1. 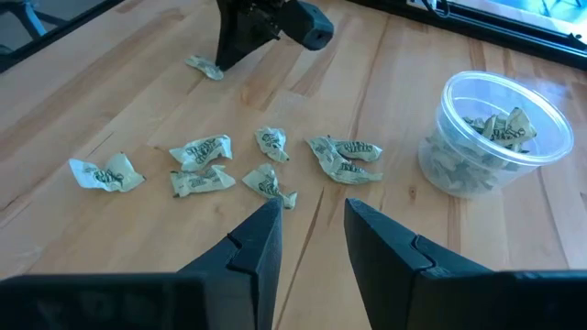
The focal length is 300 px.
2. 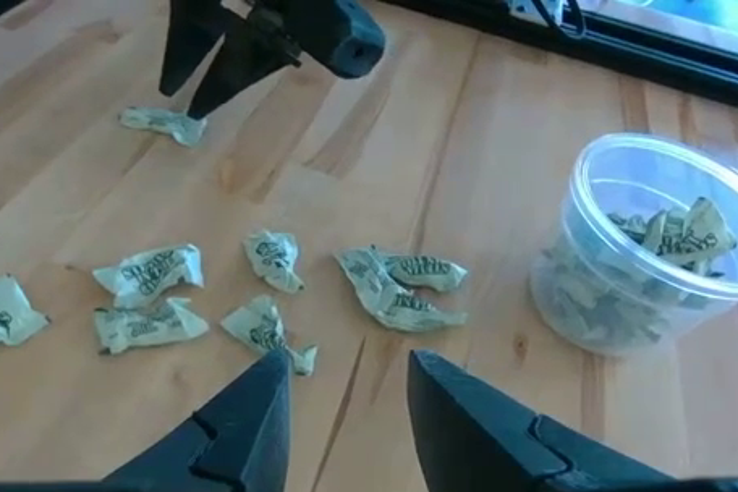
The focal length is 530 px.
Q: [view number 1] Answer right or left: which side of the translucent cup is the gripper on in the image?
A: Left.
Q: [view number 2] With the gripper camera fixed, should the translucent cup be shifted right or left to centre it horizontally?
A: Left.
